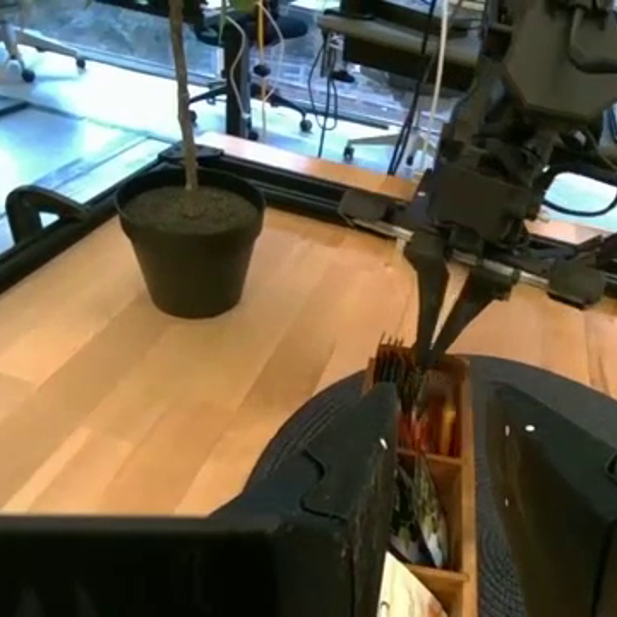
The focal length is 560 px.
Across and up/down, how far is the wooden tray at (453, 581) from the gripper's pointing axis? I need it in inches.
right 0.9 in, down 7.1 in

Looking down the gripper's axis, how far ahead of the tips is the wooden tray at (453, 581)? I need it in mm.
134 mm

